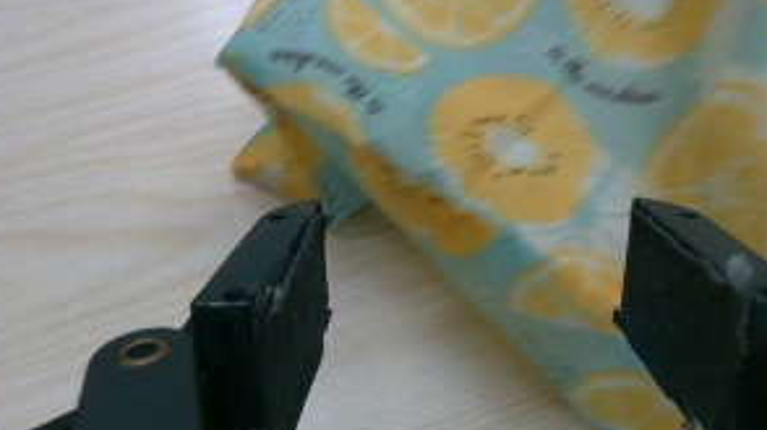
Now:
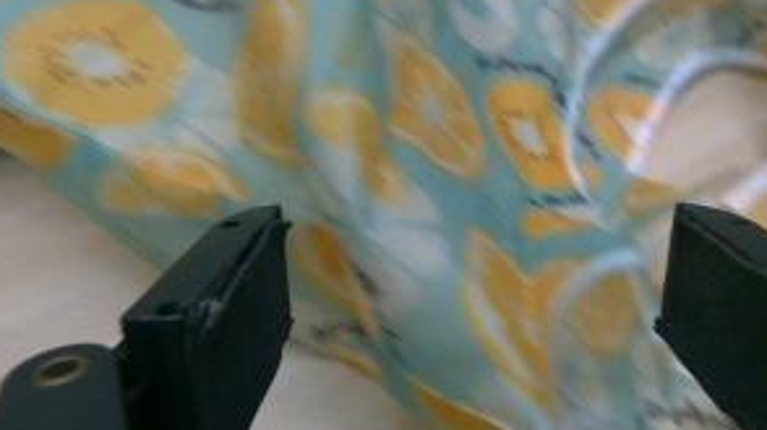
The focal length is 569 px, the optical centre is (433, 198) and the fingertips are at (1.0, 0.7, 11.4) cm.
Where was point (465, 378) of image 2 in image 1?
out of view
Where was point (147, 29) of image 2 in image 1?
[556, 117]
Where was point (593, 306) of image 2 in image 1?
out of view
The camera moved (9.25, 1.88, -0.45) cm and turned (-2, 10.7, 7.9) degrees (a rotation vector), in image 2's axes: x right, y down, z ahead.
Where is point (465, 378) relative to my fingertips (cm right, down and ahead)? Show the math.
Match in image 1: out of view, so can't triangulate
Depth ≈ 14.4 cm
Right of the camera = (x - centre x) × depth / focal length = (465 - 433) × 14.4 / 569 = 0.8 cm
Down from the camera = (y - centre y) × depth / focal length = (378 - 198) × 14.4 / 569 = 4.6 cm
From the fingertips = (right, down, depth) - fingertips = (0.8, 4.6, 14.4) - (1.0, 0.7, 11.4) = (-0.2, 3.9, 3.0) cm
Between the fingers? no
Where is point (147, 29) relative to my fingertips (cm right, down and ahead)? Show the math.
Match in image 1: (556, 117)
Lens distortion: small
Without the rotation = (556, 117) rotated by (2, -10.7, -7.9) degrees = (435, 90)
Disparity in x = 435 - 147 = 288 px
Pixels from centre = 435 - 433 = 2 px
Depth = (focal length × move right - pixels from centre × move ahead) / disparity = (569 × 9.25 - 2 × (-0.45)) / 288 = (5263.25 - (-0.9)) / 288 = 5264.15 / 288 = 18.3 cm
Right of the camera = (x - centre x) × depth / focal length = (147 - 433) × 18.3 / 569 = -9.2 cm
Down from the camera = (y - centre y) × depth / focal length = (29 - 198) × 18.3 / 569 = -5.4 cm
From the fingertips = (right, down, depth) - fingertips = (-9.2, -5.4, 18.3) - (1.0, 0.7, 11.4) = (-10.2, -6.1, 6.9) cm
Between the fingers? no
